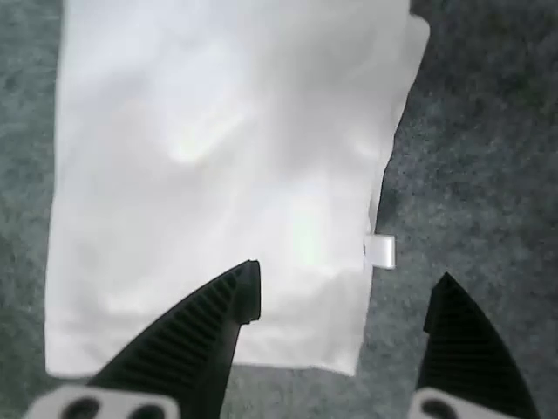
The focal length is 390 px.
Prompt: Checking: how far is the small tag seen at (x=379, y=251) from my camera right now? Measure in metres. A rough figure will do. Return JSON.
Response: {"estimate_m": 0.19}

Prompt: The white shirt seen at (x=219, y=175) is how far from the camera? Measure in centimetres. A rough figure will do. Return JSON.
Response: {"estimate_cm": 18}

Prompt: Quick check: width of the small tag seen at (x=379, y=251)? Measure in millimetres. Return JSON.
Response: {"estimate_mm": 14}

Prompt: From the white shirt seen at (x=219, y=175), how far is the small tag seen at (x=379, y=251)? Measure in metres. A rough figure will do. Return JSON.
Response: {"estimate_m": 0.08}

